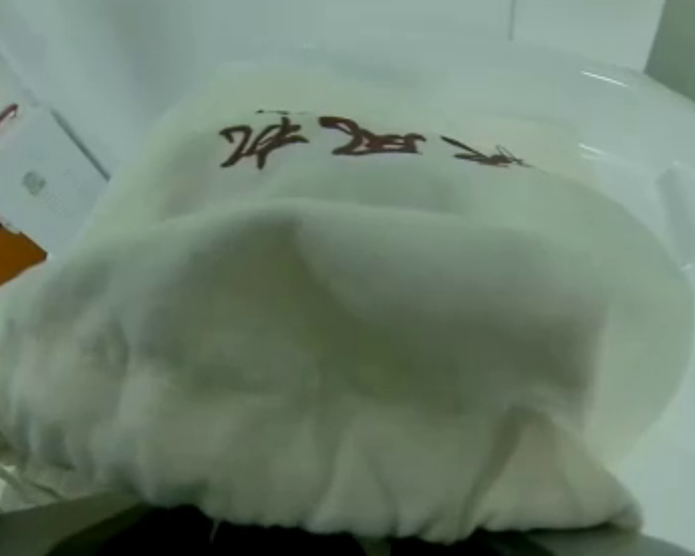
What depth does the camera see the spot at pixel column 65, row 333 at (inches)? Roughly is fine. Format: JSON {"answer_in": 2}
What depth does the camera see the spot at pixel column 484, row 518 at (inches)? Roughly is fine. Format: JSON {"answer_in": 2}
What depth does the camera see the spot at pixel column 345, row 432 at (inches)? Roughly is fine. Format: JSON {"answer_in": 2}
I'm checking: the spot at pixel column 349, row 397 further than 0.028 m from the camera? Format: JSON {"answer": true}
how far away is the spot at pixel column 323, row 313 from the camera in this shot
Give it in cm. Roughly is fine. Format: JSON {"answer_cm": 6}
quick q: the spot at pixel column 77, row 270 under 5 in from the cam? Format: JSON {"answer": true}
